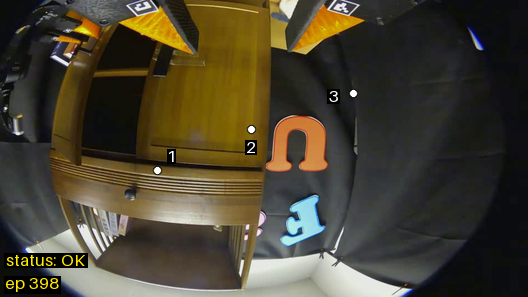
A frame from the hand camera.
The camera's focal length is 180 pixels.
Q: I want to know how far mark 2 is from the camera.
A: 35.5 cm.
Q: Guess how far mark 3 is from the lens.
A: 79.3 cm.
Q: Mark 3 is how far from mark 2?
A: 71.1 cm.
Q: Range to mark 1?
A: 30.2 cm.
